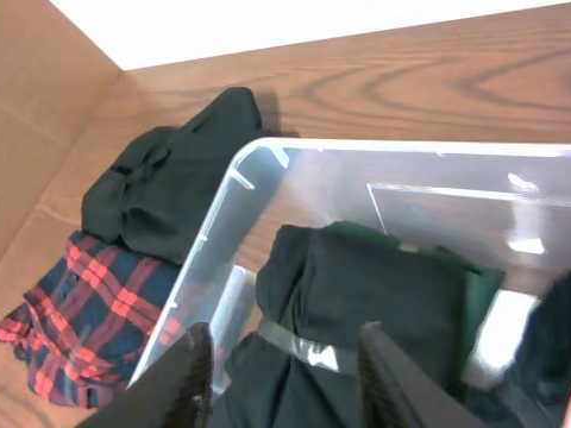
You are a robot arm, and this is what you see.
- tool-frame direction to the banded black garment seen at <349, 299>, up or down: Down
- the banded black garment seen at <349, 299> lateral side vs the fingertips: Right
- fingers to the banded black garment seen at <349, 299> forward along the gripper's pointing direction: 12.6 cm
